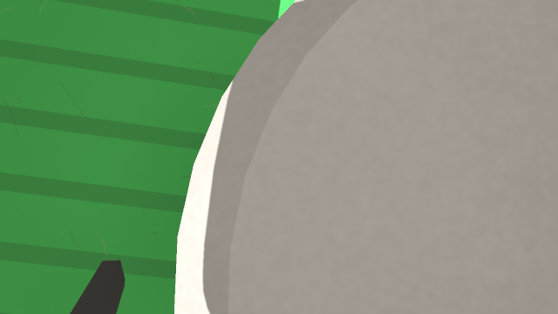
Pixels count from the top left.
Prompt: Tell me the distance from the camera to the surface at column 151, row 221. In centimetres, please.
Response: 14.9

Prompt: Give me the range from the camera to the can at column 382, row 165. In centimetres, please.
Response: 3.3

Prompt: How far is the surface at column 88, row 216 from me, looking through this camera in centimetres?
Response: 14.7

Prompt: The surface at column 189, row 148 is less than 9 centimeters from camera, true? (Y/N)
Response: N

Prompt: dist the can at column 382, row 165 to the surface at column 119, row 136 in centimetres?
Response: 13.2

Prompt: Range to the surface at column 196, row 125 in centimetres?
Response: 15.4

